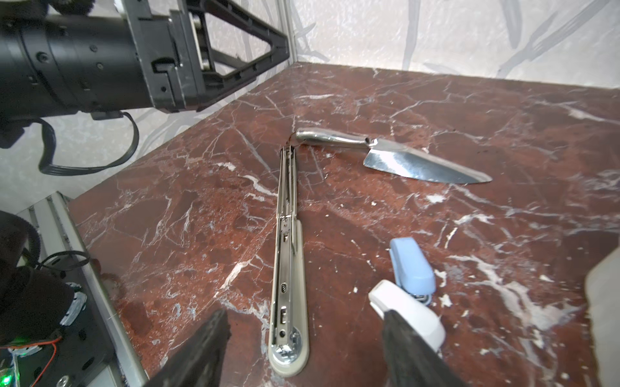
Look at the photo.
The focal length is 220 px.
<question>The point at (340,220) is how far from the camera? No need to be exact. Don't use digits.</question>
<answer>Twenty-nine centimetres</answer>
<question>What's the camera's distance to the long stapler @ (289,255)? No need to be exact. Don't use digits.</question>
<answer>Twenty-four centimetres</answer>
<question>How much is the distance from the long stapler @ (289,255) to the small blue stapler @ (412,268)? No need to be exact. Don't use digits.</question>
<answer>Twelve centimetres</answer>
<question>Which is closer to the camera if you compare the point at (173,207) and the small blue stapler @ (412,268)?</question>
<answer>The small blue stapler @ (412,268)</answer>
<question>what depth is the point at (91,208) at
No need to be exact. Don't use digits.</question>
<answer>Forty centimetres</answer>
